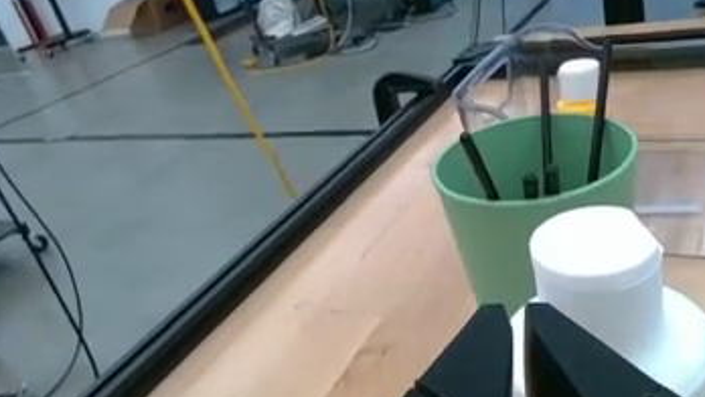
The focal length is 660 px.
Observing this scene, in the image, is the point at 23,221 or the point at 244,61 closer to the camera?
the point at 23,221

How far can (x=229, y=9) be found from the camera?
5624 mm

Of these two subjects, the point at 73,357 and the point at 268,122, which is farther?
the point at 268,122

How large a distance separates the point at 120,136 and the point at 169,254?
1.813m

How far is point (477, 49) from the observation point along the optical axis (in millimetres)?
783

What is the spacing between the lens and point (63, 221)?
3.103 metres

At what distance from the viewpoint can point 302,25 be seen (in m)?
4.726

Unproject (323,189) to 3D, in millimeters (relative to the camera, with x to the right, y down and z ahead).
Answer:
(-22, -7, 559)

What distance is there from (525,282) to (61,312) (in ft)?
7.850

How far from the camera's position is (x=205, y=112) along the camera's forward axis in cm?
409.4

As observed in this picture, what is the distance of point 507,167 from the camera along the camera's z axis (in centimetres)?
30.4

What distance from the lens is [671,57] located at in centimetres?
62.9

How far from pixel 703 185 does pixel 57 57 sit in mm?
6533

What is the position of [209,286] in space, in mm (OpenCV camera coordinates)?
(-95, 60, 465)

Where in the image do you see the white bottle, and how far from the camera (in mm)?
[594,278], 125 mm

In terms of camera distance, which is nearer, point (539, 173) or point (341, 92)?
point (539, 173)

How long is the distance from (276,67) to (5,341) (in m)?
2.755

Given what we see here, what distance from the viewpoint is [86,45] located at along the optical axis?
21.278 ft
